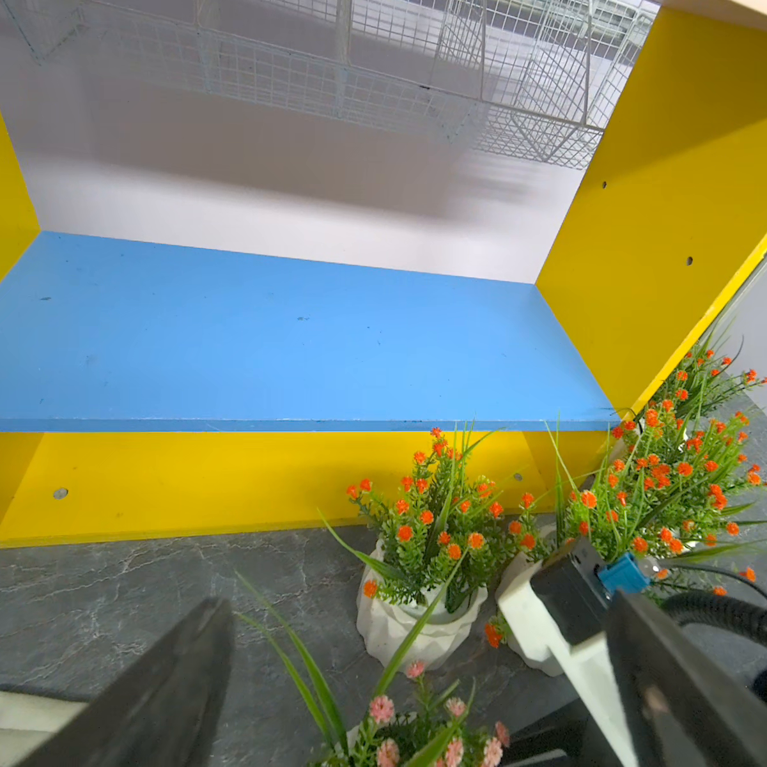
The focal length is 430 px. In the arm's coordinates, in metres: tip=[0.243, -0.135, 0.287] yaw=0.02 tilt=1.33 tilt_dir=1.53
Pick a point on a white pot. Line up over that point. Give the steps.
White pot: at (383, 621)
Where the gripper would land: (329, 758)
Error right in the picture ≈ 0.036 m
Error up in the picture ≈ 0.083 m
Picture right, in the arm's axes = (cos(yaw), sin(yaw)) = (cos(0.02), sin(0.02)) = (1.000, 0.020)
Picture up, in the arm's axes = (-sin(yaw), cos(yaw)) = (-0.020, 1.000)
Move = error right × picture right + error up × picture up = 0.036 × (1.000, 0.020) + 0.083 × (-0.020, 1.000) = (0.034, 0.084) m
New position = tip + move = (0.243, -0.135) + (0.034, 0.084) = (0.277, -0.051) m
Length of the move = √(0.034² + 0.084²) = 0.091 m
Lined up to begin with (within 0.02 m)? 0.091 ≥ 0.02, so no
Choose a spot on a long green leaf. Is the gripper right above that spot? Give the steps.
Long green leaf: at (259, 597)
Where the gripper would land: (329, 758)
Error right in the picture ≈ -0.055 m
Error up in the picture ≈ 0.114 m
Picture right, in the arm's axes = (cos(yaw), sin(yaw)) = (cos(0.02), sin(0.02)) = (1.000, 0.020)
Picture up, in the arm's axes = (-sin(yaw), cos(yaw)) = (-0.020, 1.000)
Move = error right × picture right + error up × picture up = -0.055 × (1.000, 0.020) + 0.114 × (-0.020, 1.000) = (-0.057, 0.113) m
New position = tip + move = (0.243, -0.135) + (-0.057, 0.113) = (0.186, -0.022) m
Length of the move = √((-0.057)² + 0.113²) = 0.127 m
Lined up (within 0.02 m)? 0.127 ≥ 0.02, so no
